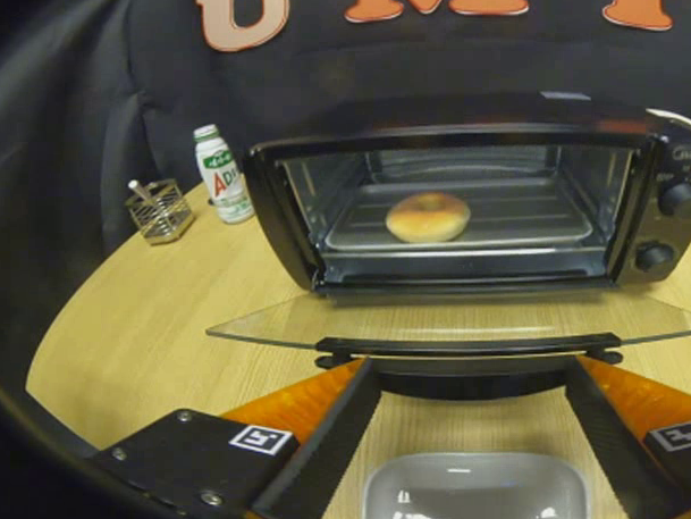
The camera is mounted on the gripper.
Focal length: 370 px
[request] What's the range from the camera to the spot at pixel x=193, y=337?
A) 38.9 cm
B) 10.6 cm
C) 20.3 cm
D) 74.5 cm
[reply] A
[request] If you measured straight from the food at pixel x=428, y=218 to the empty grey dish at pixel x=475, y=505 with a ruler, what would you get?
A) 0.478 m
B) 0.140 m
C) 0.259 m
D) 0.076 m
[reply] C
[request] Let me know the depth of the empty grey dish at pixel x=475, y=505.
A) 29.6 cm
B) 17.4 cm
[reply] B
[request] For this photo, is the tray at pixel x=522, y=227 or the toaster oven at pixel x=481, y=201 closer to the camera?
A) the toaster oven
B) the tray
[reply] B
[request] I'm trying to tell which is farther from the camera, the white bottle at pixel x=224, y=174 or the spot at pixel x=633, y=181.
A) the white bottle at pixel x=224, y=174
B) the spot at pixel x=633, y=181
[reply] A
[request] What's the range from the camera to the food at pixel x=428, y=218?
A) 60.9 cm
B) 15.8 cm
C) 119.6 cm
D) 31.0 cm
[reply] D
